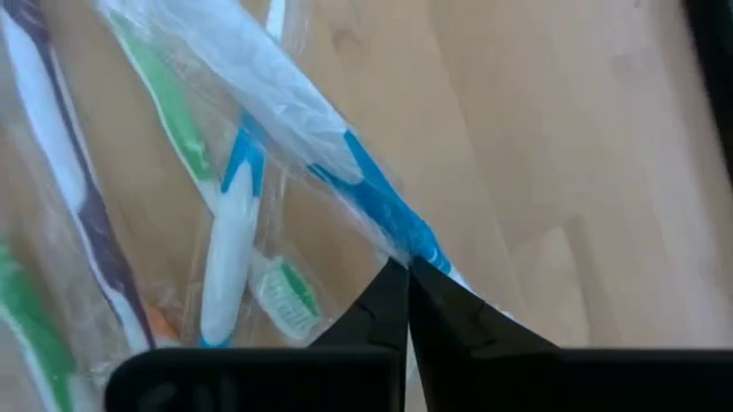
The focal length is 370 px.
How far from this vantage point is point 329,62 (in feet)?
0.477

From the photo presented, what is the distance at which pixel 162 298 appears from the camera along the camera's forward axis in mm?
124

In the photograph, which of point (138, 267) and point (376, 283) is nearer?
point (376, 283)

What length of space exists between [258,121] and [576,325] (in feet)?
0.557

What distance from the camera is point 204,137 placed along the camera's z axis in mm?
130

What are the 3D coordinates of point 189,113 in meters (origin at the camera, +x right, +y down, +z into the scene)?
(-0.062, -0.033, 0.128)

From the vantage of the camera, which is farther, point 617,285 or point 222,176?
point 617,285

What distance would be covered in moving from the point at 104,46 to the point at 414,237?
120 mm

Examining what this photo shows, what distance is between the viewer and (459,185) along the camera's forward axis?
0.525 ft

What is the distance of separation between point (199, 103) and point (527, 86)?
14.2 centimetres

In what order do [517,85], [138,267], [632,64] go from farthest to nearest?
[632,64]
[517,85]
[138,267]

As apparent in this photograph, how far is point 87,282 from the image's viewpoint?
118 millimetres

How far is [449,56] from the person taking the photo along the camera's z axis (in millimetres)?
161

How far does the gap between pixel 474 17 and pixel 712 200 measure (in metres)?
0.172

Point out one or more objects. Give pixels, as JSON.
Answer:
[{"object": "blue-handled wrapped brush", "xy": [345, 172]}]

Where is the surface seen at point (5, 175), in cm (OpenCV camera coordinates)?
(-11.2, -1.0, 11.3)

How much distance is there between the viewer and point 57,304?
11.5 centimetres

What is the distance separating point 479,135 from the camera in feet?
0.538
